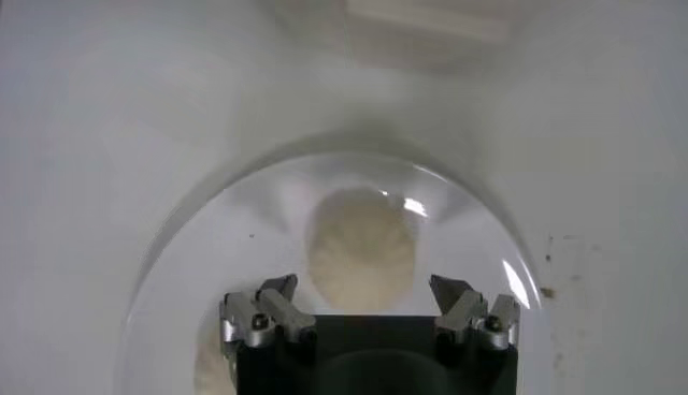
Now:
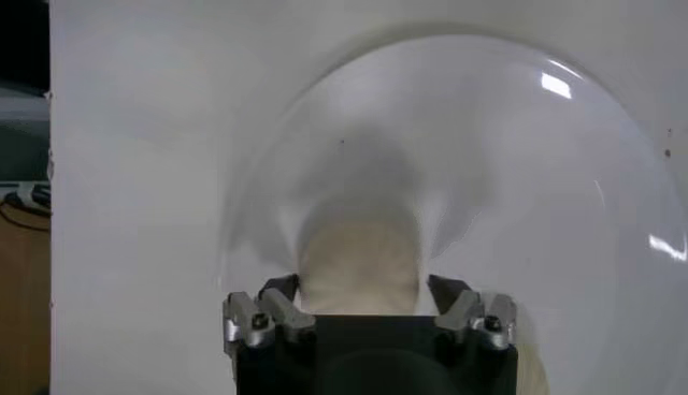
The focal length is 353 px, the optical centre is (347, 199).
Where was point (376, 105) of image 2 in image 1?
[286, 203]
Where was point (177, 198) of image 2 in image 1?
[93, 273]
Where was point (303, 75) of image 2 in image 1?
[225, 168]
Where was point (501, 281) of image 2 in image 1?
hidden
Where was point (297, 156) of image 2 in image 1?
[208, 245]
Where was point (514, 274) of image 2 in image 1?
hidden
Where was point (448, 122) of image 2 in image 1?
[352, 221]
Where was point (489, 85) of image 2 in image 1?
[391, 191]
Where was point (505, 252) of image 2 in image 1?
hidden
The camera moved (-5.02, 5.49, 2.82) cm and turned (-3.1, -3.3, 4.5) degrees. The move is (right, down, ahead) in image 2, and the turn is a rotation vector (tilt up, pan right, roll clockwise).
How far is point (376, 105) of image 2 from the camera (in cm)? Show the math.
In image 1: (286, 203)
Lens distortion: small
Corrected for the turn = (286, 203) rotated by (3.1, 3.3, -4.5) degrees = (306, 188)
Parallax in y = 188 - 105 = 83 px
Pixels from centre = 188 - 199 = -11 px
Depth = (focal length · move down - pixels from centre · move ahead) / parallax = (353 · 5.49 - (-11) · 2.82) / 83 = (1937.97 - (-31.02)) / 83 = 1968.99 / 83 = 23.7 cm
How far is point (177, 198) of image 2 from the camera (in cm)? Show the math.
In image 1: (93, 273)
Lens distortion: small
Corrected for the turn = (93, 273) rotated by (3.1, 3.3, -4.5) degrees = (131, 269)
Parallax in y = 269 - 198 = 71 px
Pixels from centre = 269 - 199 = 70 px
Depth = (focal length · move down - pixels from centre · move ahead) / parallax = (353 · 5.49 - 70 · 2.82) / 71 = (1937.97 - 197.4) / 71 = 1740.57 / 71 = 24.5 cm
